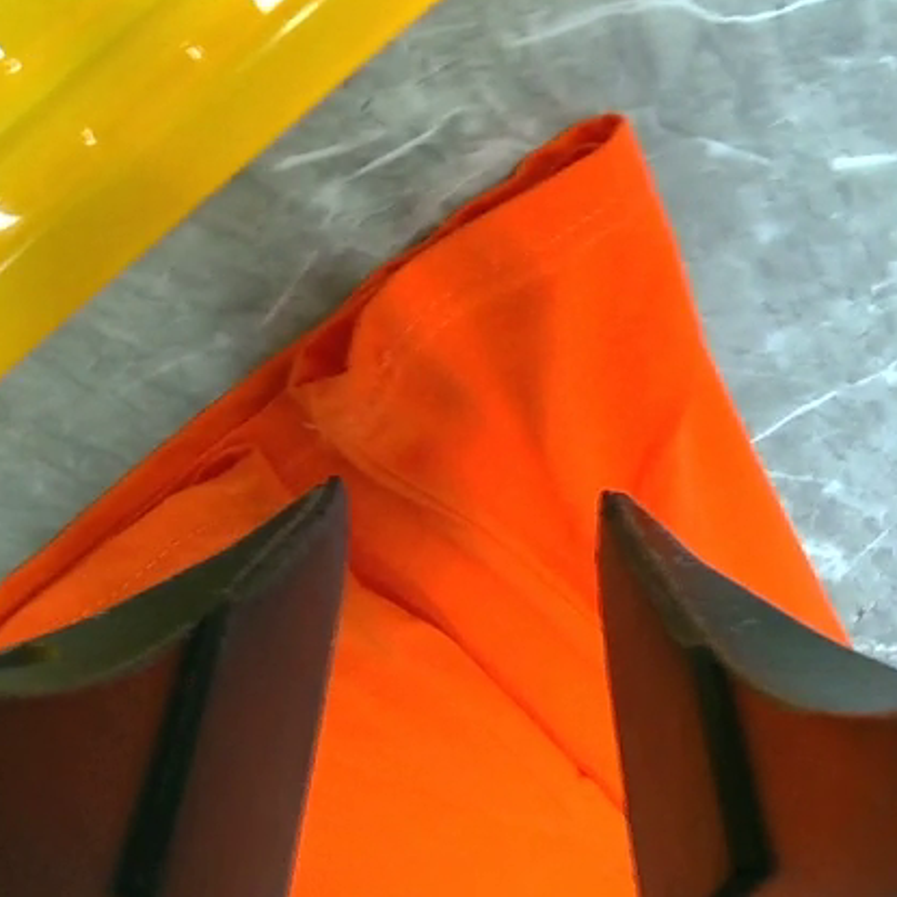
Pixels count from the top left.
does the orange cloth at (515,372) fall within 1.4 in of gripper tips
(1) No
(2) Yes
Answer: 1
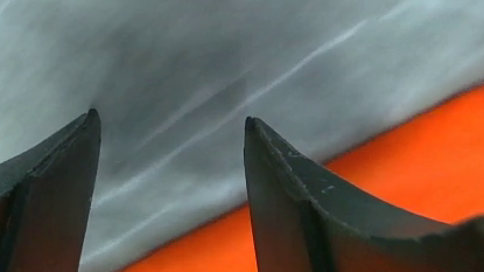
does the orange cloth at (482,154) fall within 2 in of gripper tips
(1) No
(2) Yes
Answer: 1
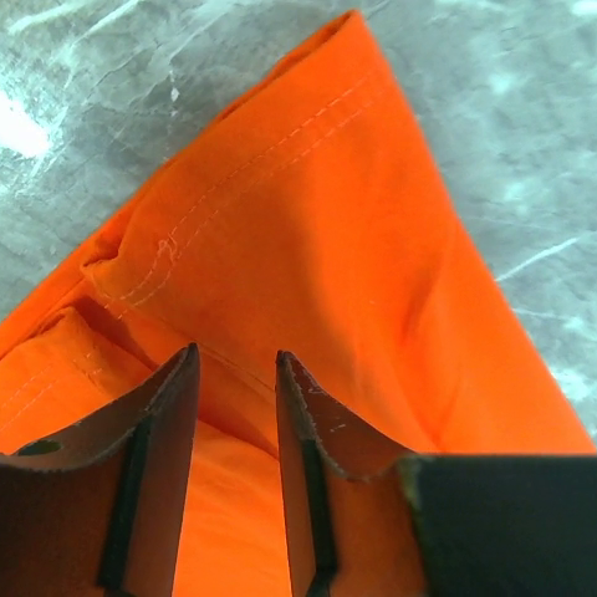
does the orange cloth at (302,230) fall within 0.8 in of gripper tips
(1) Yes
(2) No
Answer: 2
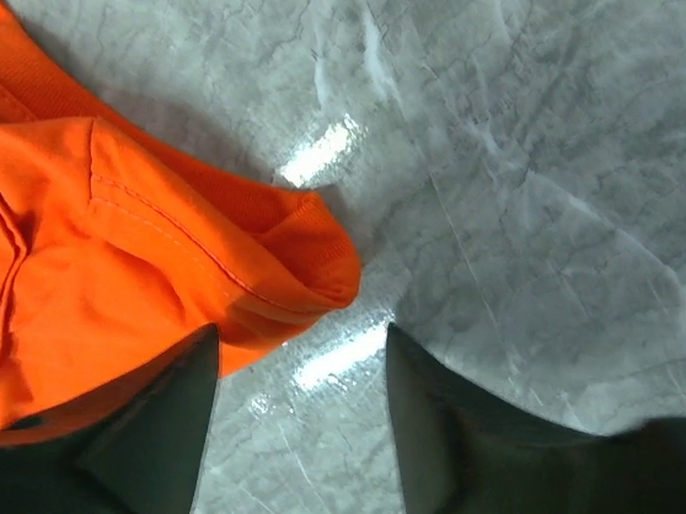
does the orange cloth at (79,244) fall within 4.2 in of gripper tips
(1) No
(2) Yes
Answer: 2
